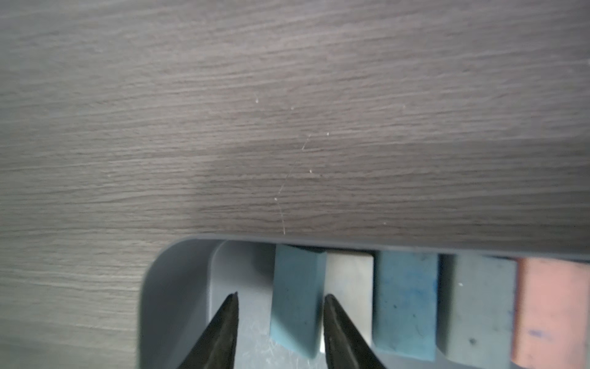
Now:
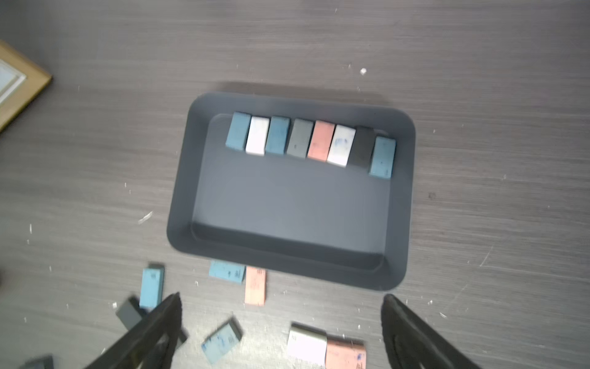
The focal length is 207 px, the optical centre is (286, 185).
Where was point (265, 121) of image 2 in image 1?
[364, 263]
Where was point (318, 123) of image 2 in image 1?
[535, 264]
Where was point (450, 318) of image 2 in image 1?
out of view
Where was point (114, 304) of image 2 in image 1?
out of view
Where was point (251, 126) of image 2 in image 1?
[326, 283]
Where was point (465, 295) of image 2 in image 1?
out of view
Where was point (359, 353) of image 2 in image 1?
out of view
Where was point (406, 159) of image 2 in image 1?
out of view
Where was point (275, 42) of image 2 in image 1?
[347, 23]
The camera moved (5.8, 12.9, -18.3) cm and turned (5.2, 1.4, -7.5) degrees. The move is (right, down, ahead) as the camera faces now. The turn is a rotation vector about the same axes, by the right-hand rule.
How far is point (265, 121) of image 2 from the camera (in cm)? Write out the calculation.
Same point in image 1: (364, 263)
Lens distortion: small
Corrected for the turn = (364, 263) rotated by (-5.2, -1.4, 7.5) degrees = (349, 294)
Disparity in y = 294 - 121 = 173 px
Pixels from centre = 294 - 185 = 109 px
Depth = (focal length * move down - pixels from centre * move ahead) / disparity = (207 * 12.9 - 109 * (-18.3)) / 173 = (2670.3 - (-1994.7)) / 173 = 4665 / 173 = 27.0 cm
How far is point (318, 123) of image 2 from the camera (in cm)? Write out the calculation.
Same point in image 1: (535, 264)
Lens distortion: small
Corrected for the turn = (535, 264) rotated by (-5.2, -1.4, 7.5) degrees = (520, 316)
Disparity in x = 520 - 318 = 202 px
Pixels from centre = 520 - 286 = 234 px
Depth = (focal length * move right - pixels from centre * move ahead) / disparity = (207 * 5.8 - 234 * (-18.3)) / 202 = (1200.6 - (-4282.2)) / 202 = 5482.8 / 202 = 27.1 cm
